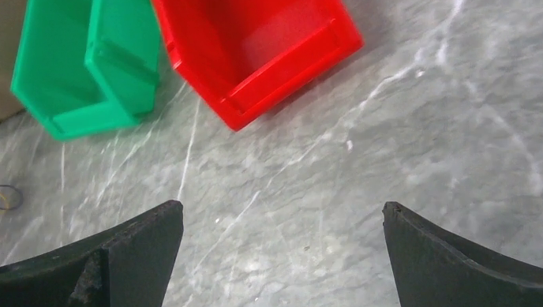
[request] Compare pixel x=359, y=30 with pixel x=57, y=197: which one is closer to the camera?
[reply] Pixel x=359, y=30.
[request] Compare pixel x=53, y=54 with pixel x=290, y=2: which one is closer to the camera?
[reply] Pixel x=290, y=2.
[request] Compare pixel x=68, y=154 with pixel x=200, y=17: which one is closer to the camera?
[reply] Pixel x=200, y=17.
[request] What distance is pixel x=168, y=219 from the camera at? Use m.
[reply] 0.133 metres.
